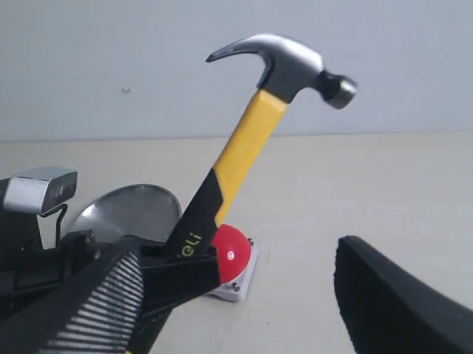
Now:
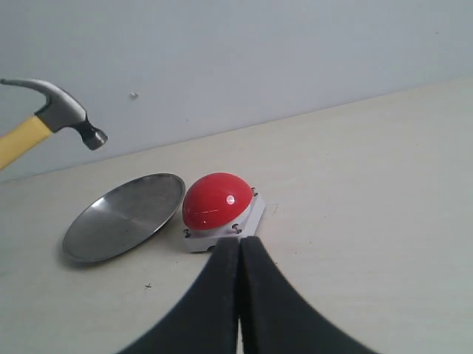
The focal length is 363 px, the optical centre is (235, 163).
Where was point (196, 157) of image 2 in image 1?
[189, 168]
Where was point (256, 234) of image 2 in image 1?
[250, 284]
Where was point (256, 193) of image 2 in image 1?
[252, 243]
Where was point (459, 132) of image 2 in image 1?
[432, 202]
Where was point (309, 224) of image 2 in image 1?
[297, 283]
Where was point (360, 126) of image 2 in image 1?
[347, 170]
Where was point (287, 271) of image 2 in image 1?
[277, 333]
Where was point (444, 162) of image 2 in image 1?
[416, 237]
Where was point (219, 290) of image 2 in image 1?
on the gripper
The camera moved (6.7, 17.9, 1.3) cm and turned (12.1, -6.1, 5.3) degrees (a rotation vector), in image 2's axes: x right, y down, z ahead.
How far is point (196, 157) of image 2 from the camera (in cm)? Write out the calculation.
Same point in image 1: (189, 168)
Lens distortion: small
Without the rotation = (189, 168) rotated by (-12.1, 6.1, -5.3) degrees = (232, 248)
Shift in y = 248 - 157 = 91 px
Pixels from centre = 248 - 163 = 85 px
Depth = (focal length * move down - pixels from centre * move ahead) / shift = (363 * 17.9 - 85 * 1.3) / 91 = (6497.7 - 110.5) / 91 = 6387.2 / 91 = 70.2 cm
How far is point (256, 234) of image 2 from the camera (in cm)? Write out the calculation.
Same point in image 1: (250, 284)
Lens distortion: small
Without the rotation = (250, 284) rotated by (-12.1, 6.1, -5.3) degrees = (309, 375)
Shift in y = 375 - 234 = 141 px
Pixels from centre = 375 - 163 = 212 px
Depth = (focal length * move down - pixels from centre * move ahead) / shift = (363 * 17.9 - 212 * 1.3) / 141 = (6497.7 - 275.6) / 141 = 6222.1 / 141 = 44.1 cm
